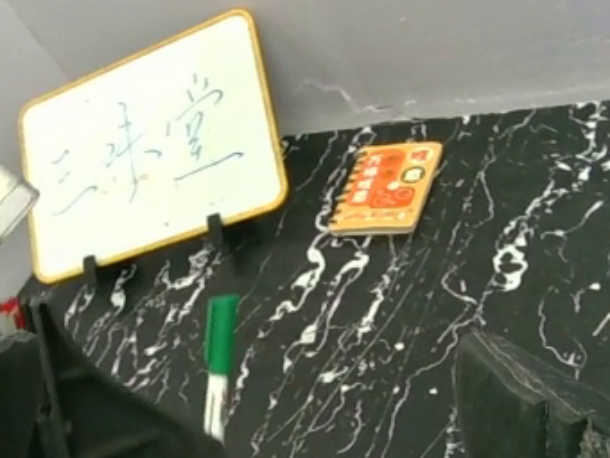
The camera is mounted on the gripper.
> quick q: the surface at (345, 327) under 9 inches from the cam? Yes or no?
no
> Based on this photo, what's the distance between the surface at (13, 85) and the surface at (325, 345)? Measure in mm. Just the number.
540
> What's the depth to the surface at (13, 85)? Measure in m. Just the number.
0.84
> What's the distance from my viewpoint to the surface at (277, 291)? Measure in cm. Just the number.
60
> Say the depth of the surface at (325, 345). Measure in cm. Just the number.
53
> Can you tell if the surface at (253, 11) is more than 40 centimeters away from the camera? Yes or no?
yes
